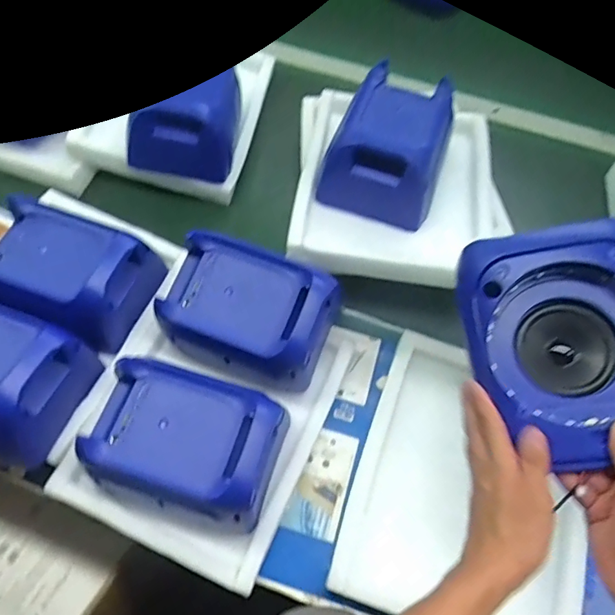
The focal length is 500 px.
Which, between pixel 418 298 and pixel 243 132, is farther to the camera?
pixel 243 132

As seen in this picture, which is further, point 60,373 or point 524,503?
point 60,373

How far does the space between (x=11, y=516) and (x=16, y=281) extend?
483 mm

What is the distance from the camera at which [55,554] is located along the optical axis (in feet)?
2.850

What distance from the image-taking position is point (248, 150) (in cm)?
91.6

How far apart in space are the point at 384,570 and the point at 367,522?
56mm

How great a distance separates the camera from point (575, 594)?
574 mm

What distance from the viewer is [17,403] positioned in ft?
1.825

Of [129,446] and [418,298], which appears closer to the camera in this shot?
[129,446]

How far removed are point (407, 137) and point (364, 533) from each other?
522mm

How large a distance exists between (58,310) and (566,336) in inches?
23.60

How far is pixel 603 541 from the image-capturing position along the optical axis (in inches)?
14.95

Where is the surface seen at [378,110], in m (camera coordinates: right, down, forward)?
(0.104, -0.288, 0.729)

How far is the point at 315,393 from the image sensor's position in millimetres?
705

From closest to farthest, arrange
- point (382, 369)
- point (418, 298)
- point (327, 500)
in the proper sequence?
point (327, 500)
point (382, 369)
point (418, 298)

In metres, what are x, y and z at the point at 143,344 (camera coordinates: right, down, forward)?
(-0.232, 0.053, 0.706)

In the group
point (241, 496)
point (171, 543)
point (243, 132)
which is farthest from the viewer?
point (243, 132)

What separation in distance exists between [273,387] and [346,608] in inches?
11.03

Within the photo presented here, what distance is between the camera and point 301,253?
0.679 metres

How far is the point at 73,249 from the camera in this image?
697mm

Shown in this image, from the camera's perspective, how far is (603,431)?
1.363 ft

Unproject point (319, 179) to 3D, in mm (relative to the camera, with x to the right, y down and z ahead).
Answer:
(18, -188, 728)

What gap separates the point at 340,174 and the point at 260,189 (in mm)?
215
